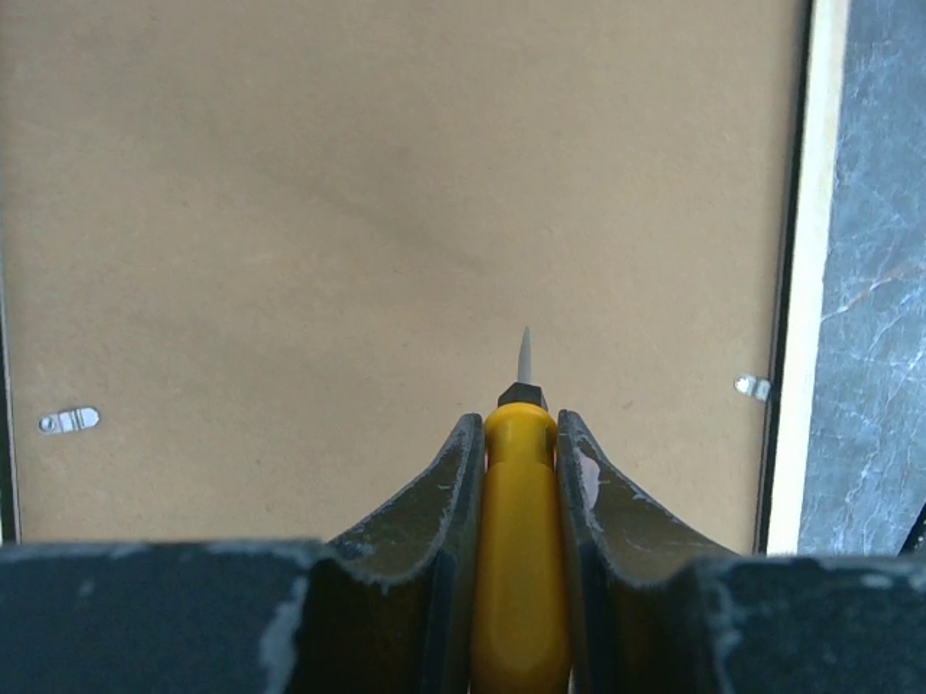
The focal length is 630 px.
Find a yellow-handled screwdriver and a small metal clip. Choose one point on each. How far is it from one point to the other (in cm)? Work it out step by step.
Yellow-handled screwdriver: pixel (518, 632), depth ≈ 8.9 cm
Small metal clip: pixel (71, 420), depth ≈ 24.2 cm
Offset across the image ≈ 17.8 cm
Depth offset = 24.2 − 8.9 = 15.3 cm
Total distance = √(offset across the image² + depth offset²) = √(17.8² + 15.3²) = 23.5 cm
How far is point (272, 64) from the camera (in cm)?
23.3
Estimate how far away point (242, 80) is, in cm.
23.2
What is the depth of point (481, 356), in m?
0.257
